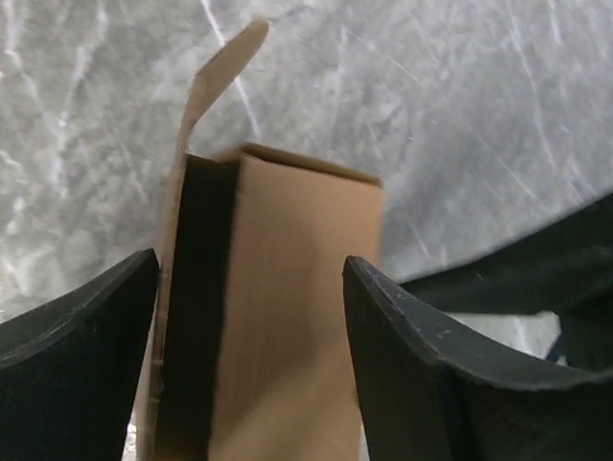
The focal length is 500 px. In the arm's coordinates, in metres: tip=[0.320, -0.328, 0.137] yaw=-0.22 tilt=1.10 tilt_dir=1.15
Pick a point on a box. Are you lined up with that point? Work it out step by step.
Box: pixel (246, 404)
Going straight down, the gripper lands at: (232, 267)
Error right in the picture ~ 0.007 m
Error up in the picture ~ -0.045 m
Picture right, in the arm's axes = (cos(yaw), sin(yaw)) = (cos(-0.22), sin(-0.22)) = (0.976, -0.218)
Picture up, in the arm's axes = (-sin(yaw), cos(yaw)) = (0.218, 0.976)
Move = error right * picture right + error up * picture up = 0.007 * (0.976, -0.218) + (-0.045) * (0.218, 0.976) = (-0.003, -0.045) m
Goal = tip + move = (0.320, -0.328) + (-0.003, -0.045) = (0.317, -0.373) m
Length of the move = sqrt((-0.003)**2 + (-0.045)**2) = 0.045 m
Lined up (within 0.02 m)? 0.045 >= 0.02, so no
